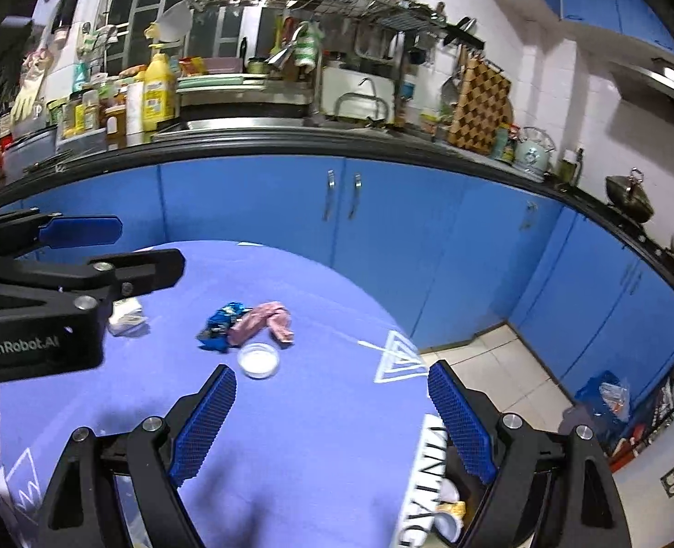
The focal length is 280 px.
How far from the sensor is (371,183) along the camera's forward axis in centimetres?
60.1

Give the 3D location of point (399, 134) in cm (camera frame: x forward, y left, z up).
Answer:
(91.7, -22.7, 50.6)

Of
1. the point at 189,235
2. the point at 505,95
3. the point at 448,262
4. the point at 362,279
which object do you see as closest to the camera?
the point at 189,235

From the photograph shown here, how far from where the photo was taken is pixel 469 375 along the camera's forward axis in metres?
1.042

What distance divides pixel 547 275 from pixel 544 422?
2.216ft

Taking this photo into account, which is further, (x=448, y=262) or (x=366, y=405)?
(x=448, y=262)

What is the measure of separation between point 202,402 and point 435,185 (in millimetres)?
707

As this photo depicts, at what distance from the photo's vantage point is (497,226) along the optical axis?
2.706ft

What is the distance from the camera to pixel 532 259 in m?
1.061

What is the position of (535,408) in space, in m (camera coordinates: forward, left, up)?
(0.896, -0.869, -0.569)

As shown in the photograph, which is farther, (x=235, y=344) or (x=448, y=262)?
(x=448, y=262)

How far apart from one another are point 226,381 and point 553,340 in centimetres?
146.6

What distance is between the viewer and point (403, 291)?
852mm

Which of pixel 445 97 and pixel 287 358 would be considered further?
pixel 445 97

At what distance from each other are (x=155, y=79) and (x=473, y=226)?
1047 mm

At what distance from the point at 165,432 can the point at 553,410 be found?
1.433 m

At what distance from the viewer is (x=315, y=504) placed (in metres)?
0.168

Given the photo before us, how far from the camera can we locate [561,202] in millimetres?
923

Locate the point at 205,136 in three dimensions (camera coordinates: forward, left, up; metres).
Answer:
(0.445, 0.244, 0.262)

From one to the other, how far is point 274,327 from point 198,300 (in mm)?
128

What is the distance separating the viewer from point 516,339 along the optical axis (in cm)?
126.0

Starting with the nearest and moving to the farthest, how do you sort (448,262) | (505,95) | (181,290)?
(181,290), (448,262), (505,95)

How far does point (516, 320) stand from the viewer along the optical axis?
126.7 cm
